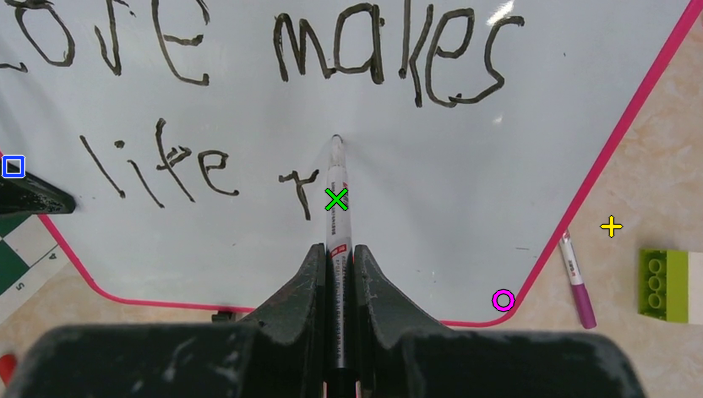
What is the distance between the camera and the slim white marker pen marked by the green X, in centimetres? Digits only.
15.6
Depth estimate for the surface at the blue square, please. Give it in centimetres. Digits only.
22.2
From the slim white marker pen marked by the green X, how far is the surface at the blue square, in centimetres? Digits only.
21.2
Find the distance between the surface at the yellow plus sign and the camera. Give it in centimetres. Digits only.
34.9
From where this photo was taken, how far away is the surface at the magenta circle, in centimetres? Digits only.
28.4
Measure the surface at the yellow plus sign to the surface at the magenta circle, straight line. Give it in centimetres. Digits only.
15.8
